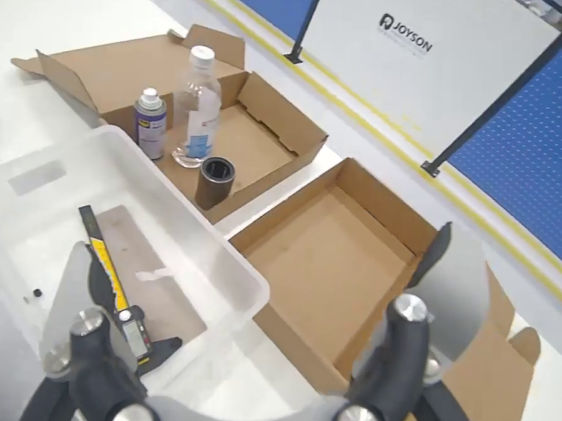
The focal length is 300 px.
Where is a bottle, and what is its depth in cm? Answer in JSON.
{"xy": [198, 102], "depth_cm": 39.7}
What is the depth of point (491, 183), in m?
2.033
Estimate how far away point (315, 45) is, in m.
2.433
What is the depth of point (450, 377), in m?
0.388
